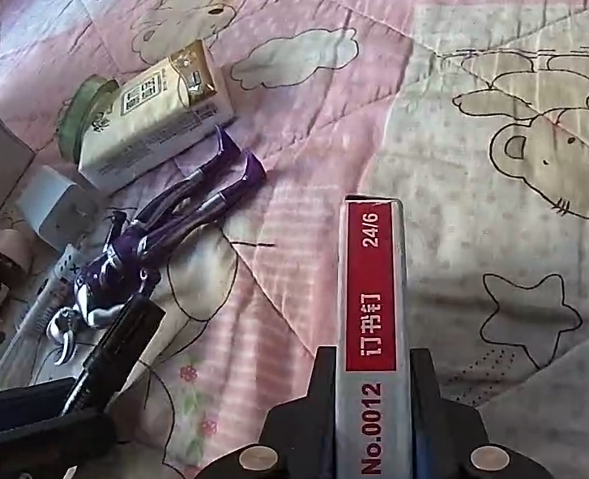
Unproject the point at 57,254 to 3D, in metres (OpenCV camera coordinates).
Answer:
(-0.119, 0.007, 0.228)

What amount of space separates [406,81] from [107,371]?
15.9 cm

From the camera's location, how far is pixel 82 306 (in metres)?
0.188

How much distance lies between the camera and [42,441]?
0.131 meters

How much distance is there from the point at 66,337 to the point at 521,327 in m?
0.170

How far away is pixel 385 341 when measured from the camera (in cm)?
9.6

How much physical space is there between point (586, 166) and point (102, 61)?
31.5 centimetres

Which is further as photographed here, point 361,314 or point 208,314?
point 208,314

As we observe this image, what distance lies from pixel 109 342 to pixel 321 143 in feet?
0.357

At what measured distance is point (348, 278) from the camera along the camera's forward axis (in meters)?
0.105

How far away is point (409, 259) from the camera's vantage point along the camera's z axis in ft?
0.499

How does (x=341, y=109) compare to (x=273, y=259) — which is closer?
(x=273, y=259)

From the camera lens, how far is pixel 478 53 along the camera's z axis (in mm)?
189

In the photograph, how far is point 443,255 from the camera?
148 millimetres

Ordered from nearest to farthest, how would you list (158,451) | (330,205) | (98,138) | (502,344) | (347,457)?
(347,457) → (502,344) → (158,451) → (330,205) → (98,138)

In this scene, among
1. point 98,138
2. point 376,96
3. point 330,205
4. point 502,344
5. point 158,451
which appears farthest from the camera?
point 98,138

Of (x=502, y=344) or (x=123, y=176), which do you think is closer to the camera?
(x=502, y=344)

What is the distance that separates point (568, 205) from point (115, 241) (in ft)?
0.552

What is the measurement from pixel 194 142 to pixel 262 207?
5.9 cm

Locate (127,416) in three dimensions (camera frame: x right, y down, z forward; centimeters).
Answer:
(-6.1, 6.2, 16.3)

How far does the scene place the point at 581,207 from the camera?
0.136 meters

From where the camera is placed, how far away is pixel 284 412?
0.314 feet

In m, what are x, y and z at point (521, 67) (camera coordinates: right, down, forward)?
(0.089, -0.069, 0.175)
